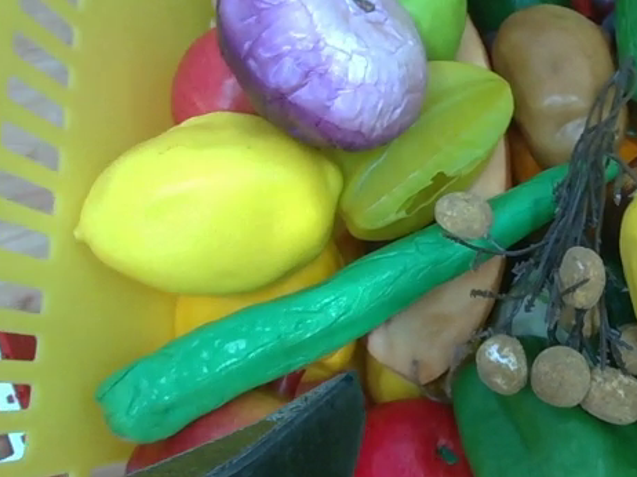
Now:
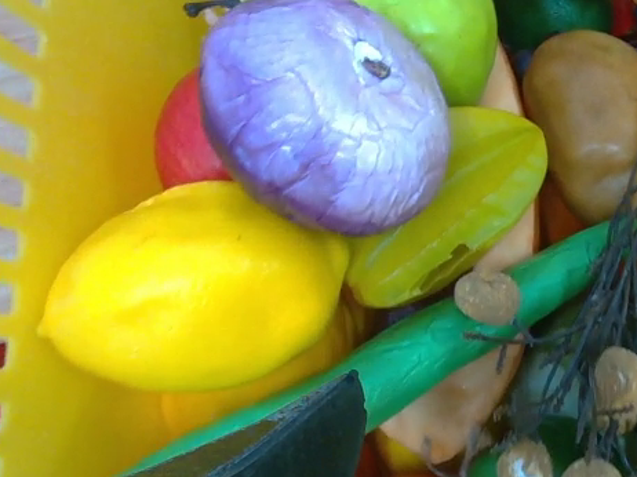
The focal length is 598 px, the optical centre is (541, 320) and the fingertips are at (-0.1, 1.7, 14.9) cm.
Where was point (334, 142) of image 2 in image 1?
[329, 54]
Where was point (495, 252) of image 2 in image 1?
[471, 190]
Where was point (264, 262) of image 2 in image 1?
[270, 170]
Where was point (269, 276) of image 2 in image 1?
[275, 182]
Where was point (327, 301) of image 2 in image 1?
[323, 216]
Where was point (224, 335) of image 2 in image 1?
[234, 236]
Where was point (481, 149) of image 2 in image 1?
[455, 90]
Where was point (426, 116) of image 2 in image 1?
[405, 45]
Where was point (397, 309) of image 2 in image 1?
[384, 237]
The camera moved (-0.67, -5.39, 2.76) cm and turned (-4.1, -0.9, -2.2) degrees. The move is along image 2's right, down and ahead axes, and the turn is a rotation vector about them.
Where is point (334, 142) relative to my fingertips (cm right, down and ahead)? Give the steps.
Same point in image 1: (329, 54)
Lens distortion: small
With the camera's turn undone = (329, 54) rotated by (4.1, 0.9, 2.2) degrees = (344, -6)
Parallax in y = -6 - 142 = -148 px
Pixels from centre = -6 - 320 = -326 px
Depth = (focal length · move down - pixels from centre · move ahead) / parallax = (598 · (-5.39) - (-326) · 2.76) / (-148) = (-3223.22 - (-899.76)) / (-148) = -2323.46 / (-148) = 15.7 cm
Right of the camera = (x - centre x) · depth / focal length = (334 - 541) · 15.7 / 598 = -5.4 cm
Down from the camera = (y - centre y) · depth / focal length = (142 - 320) · 15.7 / 598 = -4.7 cm
Offset = (right, down, depth) - fingertips = (-5.4, -4.7, 15.7) - (-0.1, 1.7, 14.9) = (-5.3, -6.4, 0.8) cm
Would the fingertips close on that exact spot? no
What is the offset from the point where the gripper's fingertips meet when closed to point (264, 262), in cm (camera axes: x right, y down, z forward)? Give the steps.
Same point in image 1: (270, 170)
Lens distortion: small
With the camera's turn undone = (270, 170) rotated by (4.1, 0.9, 2.2) degrees = (282, 114)
Parallax in y = 114 - 262 = -148 px
Pixels from centre = 114 - 320 = -206 px
Depth = (focal length · move down - pixels from centre · move ahead) / parallax = (598 · (-5.39) - (-206) · 2.76) / (-148) = (-3223.22 - (-568.56)) / (-148) = -2654.66 / (-148) = 17.9 cm
Right of the camera = (x - centre x) · depth / focal length = (264 - 541) · 17.9 / 598 = -8.3 cm
Down from the camera = (y - centre y) · depth / focal length = (262 - 320) · 17.9 / 598 = -1.7 cm
Offset = (right, down, depth) - fingertips = (-8.3, -1.7, 17.9) - (-0.1, 1.7, 14.9) = (-8.2, -3.4, 3.0) cm
Would the fingertips close on that exact spot? no
